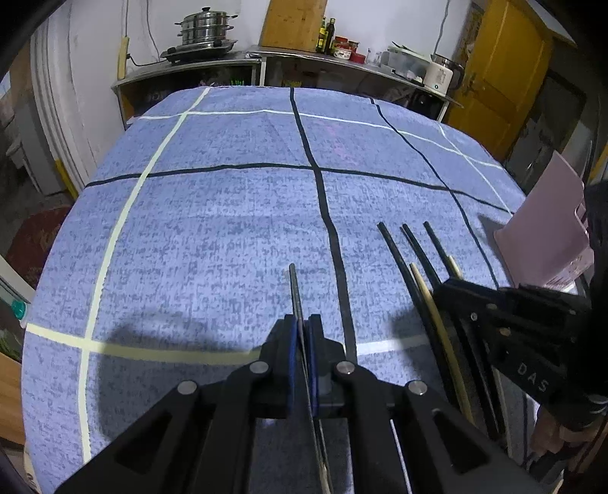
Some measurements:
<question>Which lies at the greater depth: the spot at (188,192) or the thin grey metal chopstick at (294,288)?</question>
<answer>My answer is the spot at (188,192).</answer>
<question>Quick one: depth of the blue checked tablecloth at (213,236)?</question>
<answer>Somewhere near 14.8cm.</answer>
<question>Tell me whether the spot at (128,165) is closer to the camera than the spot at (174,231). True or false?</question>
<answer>false</answer>
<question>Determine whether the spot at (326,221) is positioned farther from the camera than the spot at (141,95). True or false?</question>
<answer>false</answer>
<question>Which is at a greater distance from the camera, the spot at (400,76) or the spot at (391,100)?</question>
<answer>The more distant is the spot at (391,100).</answer>
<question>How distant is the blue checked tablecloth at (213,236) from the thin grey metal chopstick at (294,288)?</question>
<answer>That's roughly 6.5cm.</answer>
